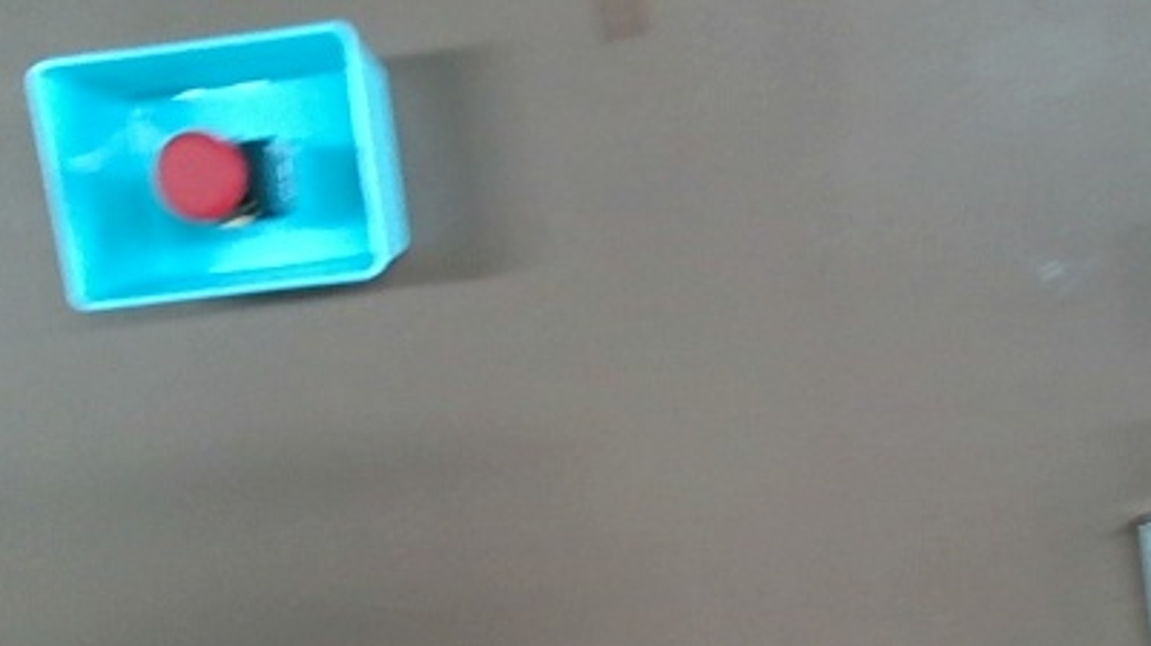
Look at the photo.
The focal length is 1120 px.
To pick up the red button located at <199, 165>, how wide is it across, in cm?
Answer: approximately 3.8 centimeters
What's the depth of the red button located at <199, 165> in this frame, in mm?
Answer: approximately 475 millimeters
